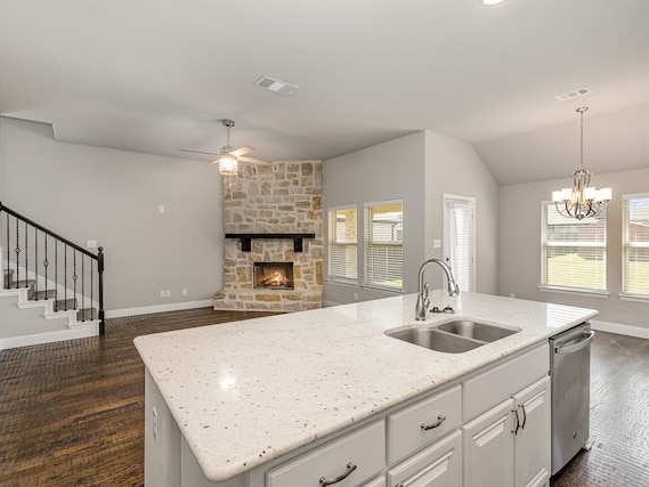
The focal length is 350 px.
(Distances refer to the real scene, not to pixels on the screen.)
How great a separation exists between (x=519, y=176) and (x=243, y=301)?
545 centimetres

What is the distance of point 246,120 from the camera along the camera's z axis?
4.50m

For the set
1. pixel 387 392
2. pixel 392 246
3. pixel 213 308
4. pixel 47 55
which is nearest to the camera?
pixel 387 392

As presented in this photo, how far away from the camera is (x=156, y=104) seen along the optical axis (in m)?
3.99

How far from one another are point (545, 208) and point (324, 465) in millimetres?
6345

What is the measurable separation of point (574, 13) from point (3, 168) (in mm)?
7013

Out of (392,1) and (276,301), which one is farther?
(276,301)

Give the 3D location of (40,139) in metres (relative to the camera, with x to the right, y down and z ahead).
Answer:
(-4.38, -1.60, 5.37)

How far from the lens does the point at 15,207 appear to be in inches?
205

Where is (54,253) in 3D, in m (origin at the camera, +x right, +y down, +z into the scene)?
(-4.26, 0.16, 5.49)

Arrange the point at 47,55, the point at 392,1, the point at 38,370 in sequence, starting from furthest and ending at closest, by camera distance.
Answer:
the point at 38,370, the point at 47,55, the point at 392,1

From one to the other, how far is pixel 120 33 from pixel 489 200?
5.84 meters

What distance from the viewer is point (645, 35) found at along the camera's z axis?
2.64 meters

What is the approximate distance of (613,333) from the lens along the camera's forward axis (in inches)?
199

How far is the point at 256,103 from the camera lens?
3.94 m

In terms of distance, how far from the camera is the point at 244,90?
3.60 m

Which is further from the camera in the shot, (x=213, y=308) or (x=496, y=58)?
(x=213, y=308)

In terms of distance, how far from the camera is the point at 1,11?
93.8 inches

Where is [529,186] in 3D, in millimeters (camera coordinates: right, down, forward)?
(3593, -997, 6048)

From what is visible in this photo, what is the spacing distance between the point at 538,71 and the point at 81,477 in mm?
4698

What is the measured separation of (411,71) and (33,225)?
17.3ft

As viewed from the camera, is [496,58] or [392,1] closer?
[392,1]

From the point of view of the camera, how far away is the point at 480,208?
602cm
